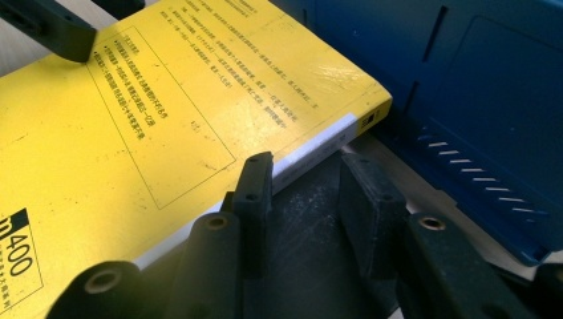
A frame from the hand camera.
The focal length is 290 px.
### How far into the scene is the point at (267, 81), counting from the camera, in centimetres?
Maybe 12.0 cm.

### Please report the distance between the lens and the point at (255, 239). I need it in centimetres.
About 7.0 cm.

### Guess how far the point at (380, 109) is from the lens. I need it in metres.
Maybe 0.109 m.

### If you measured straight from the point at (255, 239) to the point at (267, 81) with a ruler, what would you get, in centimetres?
7.2 cm

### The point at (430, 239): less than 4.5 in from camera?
yes

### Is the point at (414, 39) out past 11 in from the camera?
no

